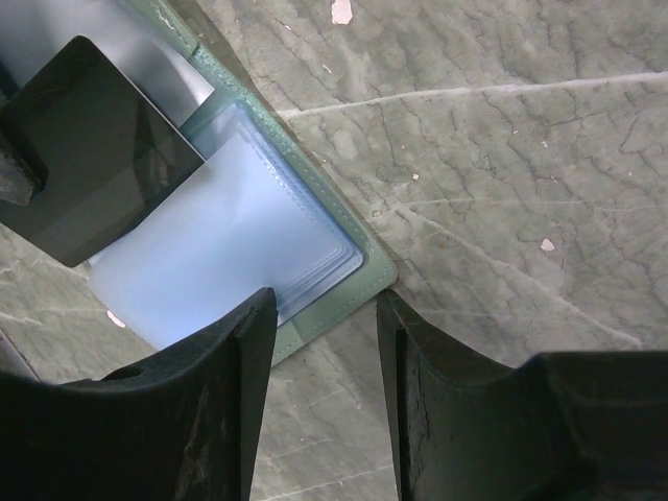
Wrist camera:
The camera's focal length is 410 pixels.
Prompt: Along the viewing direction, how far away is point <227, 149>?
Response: The camera is 0.142m from point <227, 149>.

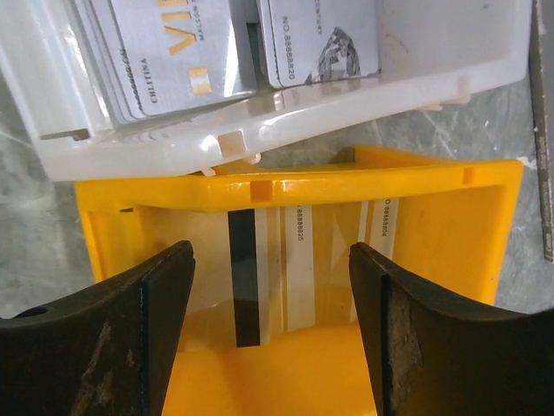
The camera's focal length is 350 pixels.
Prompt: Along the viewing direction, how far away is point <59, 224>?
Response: The camera is 0.156m from point <59, 224>.

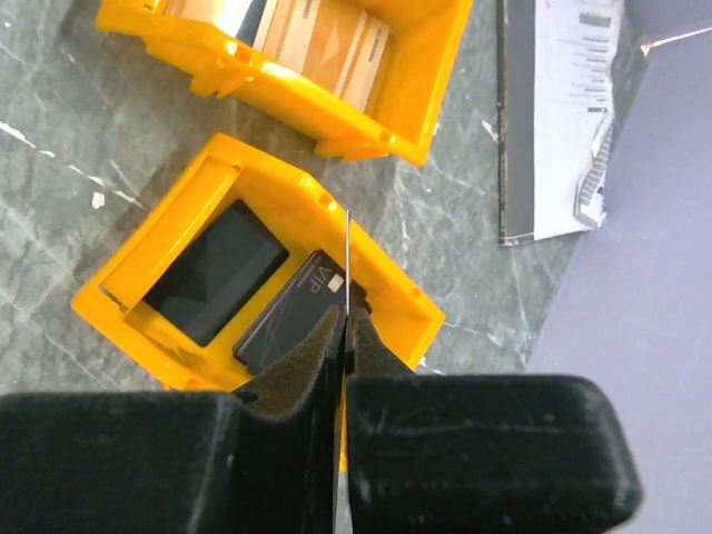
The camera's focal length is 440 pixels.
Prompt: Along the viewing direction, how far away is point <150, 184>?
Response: The camera is 0.253m from point <150, 184>.

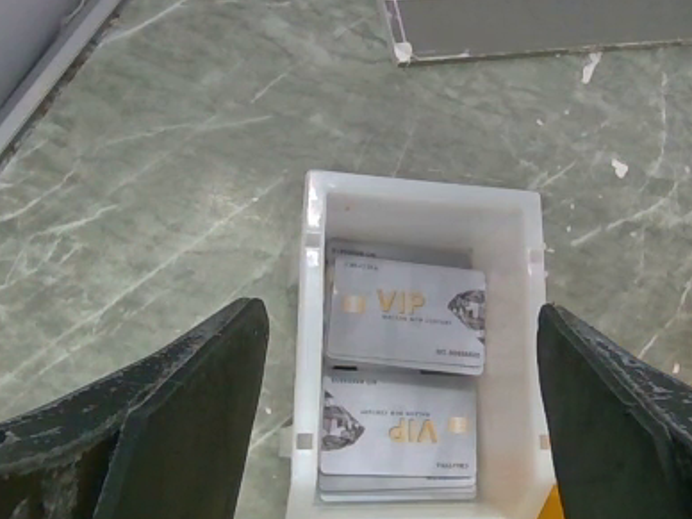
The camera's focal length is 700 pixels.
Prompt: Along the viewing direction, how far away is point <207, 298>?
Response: The camera is 0.388m from point <207, 298>.

